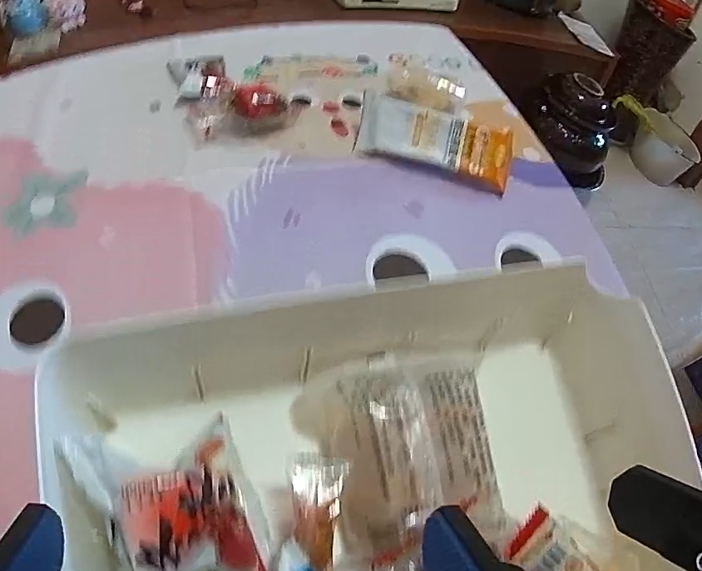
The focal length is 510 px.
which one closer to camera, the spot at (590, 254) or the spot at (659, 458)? the spot at (659, 458)
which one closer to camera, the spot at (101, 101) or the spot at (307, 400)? the spot at (307, 400)
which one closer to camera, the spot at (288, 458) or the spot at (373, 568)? the spot at (373, 568)
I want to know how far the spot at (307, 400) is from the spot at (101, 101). 13.0 in
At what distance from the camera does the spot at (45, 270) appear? 12.0 in
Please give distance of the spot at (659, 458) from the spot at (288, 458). 8.5 in
